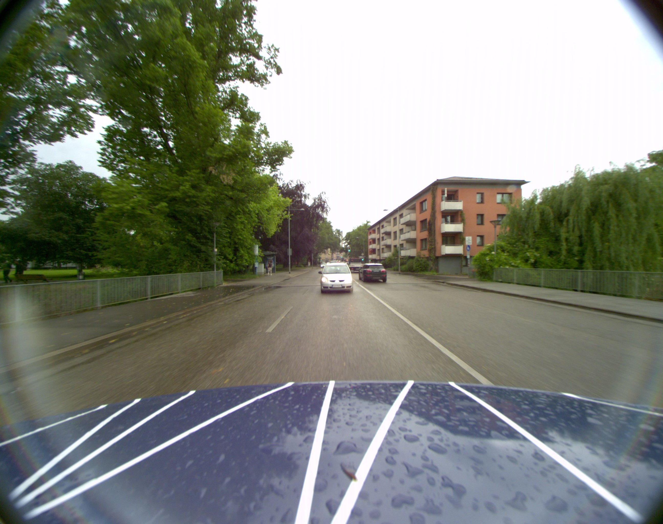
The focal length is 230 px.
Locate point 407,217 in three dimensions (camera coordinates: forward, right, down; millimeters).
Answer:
(37418, 12070, -7540)

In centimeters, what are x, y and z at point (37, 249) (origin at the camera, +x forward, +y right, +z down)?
(2271, -2880, -144)

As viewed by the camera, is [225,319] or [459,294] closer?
[225,319]

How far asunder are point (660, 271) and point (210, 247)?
3116 centimetres

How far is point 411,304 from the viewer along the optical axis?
8.88 meters

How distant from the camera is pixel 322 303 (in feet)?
31.1

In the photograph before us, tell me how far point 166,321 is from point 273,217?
17.9 metres

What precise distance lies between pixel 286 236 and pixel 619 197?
35.0 meters

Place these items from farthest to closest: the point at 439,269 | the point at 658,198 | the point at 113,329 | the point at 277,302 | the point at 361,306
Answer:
the point at 439,269 → the point at 658,198 → the point at 277,302 → the point at 361,306 → the point at 113,329

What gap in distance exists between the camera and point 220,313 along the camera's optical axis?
8.19m

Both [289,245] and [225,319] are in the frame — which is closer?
[225,319]

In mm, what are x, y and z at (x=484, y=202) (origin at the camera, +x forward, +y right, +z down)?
(29964, 19547, -8000)

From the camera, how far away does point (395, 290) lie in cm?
1363

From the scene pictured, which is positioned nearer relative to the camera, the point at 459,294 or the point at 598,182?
the point at 459,294

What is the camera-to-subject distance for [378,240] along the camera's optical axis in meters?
61.4

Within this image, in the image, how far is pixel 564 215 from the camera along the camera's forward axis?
15751 millimetres

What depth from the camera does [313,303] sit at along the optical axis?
9.79 meters

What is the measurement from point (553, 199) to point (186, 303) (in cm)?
2401

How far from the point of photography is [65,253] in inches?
903

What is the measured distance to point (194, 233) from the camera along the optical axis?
16240mm

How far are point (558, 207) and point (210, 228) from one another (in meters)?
23.6

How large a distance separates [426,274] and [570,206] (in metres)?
15.7

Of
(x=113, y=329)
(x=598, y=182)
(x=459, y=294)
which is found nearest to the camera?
(x=113, y=329)
